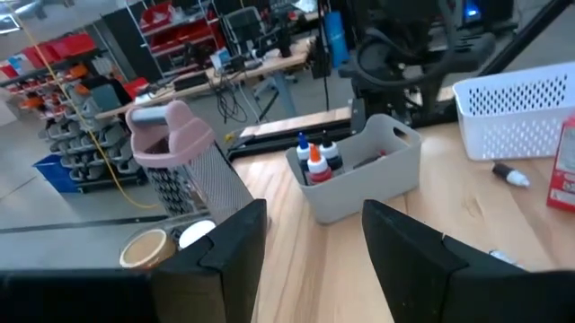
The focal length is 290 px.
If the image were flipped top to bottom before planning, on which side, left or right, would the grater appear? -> left
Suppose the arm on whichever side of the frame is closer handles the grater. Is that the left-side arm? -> yes
